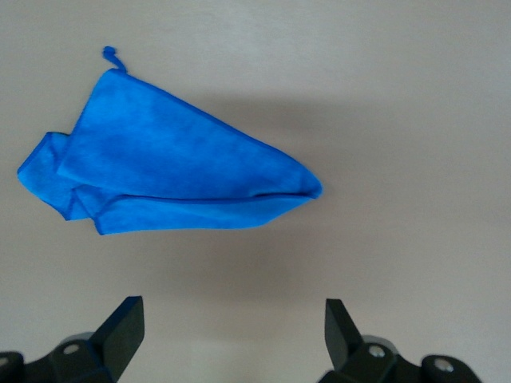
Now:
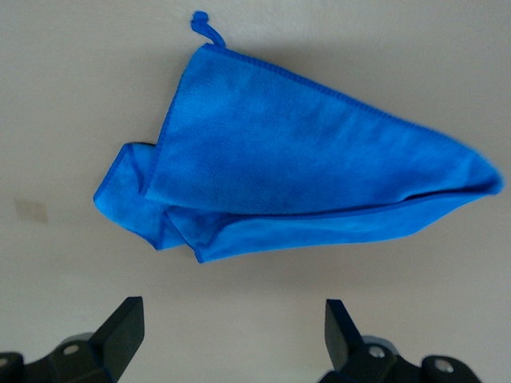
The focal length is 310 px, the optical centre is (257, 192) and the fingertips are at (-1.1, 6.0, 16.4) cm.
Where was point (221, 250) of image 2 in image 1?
[118, 225]
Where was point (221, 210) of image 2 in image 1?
[116, 190]
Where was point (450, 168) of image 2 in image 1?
[286, 177]
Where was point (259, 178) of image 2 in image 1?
[147, 169]
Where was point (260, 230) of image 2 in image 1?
[148, 210]
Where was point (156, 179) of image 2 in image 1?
[67, 159]
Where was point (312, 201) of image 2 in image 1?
[186, 191]
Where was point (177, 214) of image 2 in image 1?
[83, 190]
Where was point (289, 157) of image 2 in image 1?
[171, 156]
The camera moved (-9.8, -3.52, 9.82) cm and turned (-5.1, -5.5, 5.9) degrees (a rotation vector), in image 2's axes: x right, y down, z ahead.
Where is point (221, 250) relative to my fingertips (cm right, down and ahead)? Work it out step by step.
Match in image 1: (118, 225)
Lens distortion: small
With the camera's turn undone = (118, 225) rotated by (5.1, 5.5, -5.9) degrees = (156, 209)
Parallax in x = 156 − 221 = -65 px
Pixels from centre = 156 − 257 = -101 px
Depth = (focal length × move right − pixels from centre × move ahead) ÷ parallax = (310 × (-9.8) − (-101) × 9.82) ÷ (-65) = (-3038 − (-991.82)) ÷ (-65) = -2046.18 ÷ (-65) = 31.5 cm
Right of the camera = (x − centre x) × depth ÷ focal length = (221 − 257) × 31.5 ÷ 310 = -3.7 cm
Down from the camera = (y − centre y) × depth ÷ focal length = (250 − 192) × 31.5 ÷ 310 = 5.9 cm
From the fingertips = (right, down, depth) − fingertips = (-3.7, 5.9, 31.5) − (-1.1, 6.0, 16.4) = (-2.6, -0.1, 15.1) cm
Between the fingers? no
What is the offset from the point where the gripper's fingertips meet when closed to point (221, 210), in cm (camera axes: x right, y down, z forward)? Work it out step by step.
Match in image 1: (116, 190)
Lens distortion: small
With the camera's turn undone = (116, 190) rotated by (5.1, 5.5, -5.9) degrees = (149, 175)
Parallax in x = 149 − 221 = -72 px
Pixels from centre = 149 − 257 = -108 px
Depth = (focal length × move right − pixels from centre × move ahead) ÷ parallax = (310 × (-9.8) − (-108) × 9.82) ÷ (-72) = (-3038 − (-1060.56)) ÷ (-72) = -1977.44 ÷ (-72) = 27.5 cm
Right of the camera = (x − centre x) × depth ÷ focal length = (221 − 257) × 27.5 ÷ 310 = -3.2 cm
Down from the camera = (y − centre y) × depth ÷ focal length = (210 − 192) × 27.5 ÷ 310 = 1.6 cm
From the fingertips = (right, down, depth) − fingertips = (-3.2, 1.6, 27.5) − (-1.1, 6.0, 16.4) = (-2.1, -4.4, 11.1) cm
Between the fingers? no
